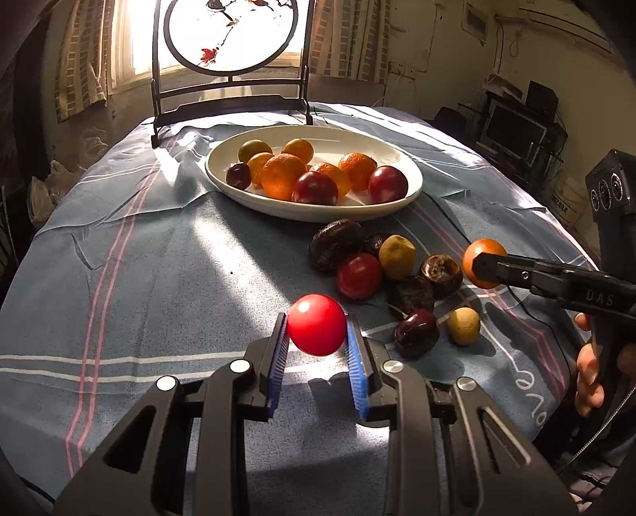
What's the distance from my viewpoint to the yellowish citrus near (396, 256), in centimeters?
15.0
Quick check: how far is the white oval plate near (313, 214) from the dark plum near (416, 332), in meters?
0.113
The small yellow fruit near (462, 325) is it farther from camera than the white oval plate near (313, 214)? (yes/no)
no
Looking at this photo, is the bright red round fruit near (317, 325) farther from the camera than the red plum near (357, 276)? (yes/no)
no
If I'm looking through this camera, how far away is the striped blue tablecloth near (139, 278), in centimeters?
15.8
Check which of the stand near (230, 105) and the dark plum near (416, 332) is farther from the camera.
stand
